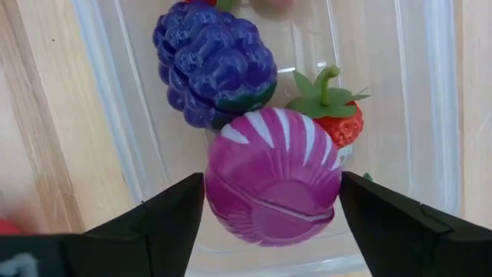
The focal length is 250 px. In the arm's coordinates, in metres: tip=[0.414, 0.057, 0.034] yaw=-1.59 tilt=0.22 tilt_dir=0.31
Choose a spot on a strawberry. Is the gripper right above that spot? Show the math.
Strawberry: at (327, 104)
Where the gripper would land: (269, 161)
Gap right in the picture ≈ 0.025 m
Gap up in the picture ≈ 0.033 m
Picture right, in the arm's axes = (cos(yaw), sin(yaw)) = (cos(-1.59), sin(-1.59)) = (-0.019, -1.000)
Picture up, in the arm's axes = (-sin(yaw), cos(yaw)) = (1.000, -0.019)
Move = gap right * picture right + gap up * picture up = 0.025 * (-0.019, -1.000) + 0.033 * (1.000, -0.019) = (0.033, -0.026) m
Goal = tip + move = (0.414, 0.057) + (0.033, -0.026) = (0.447, 0.031) m
Length of the move = sqrt(0.033^2 + (-0.026)^2) = 0.042 m
Lined up (within 0.02 m)? 0.042 >= 0.02, so no
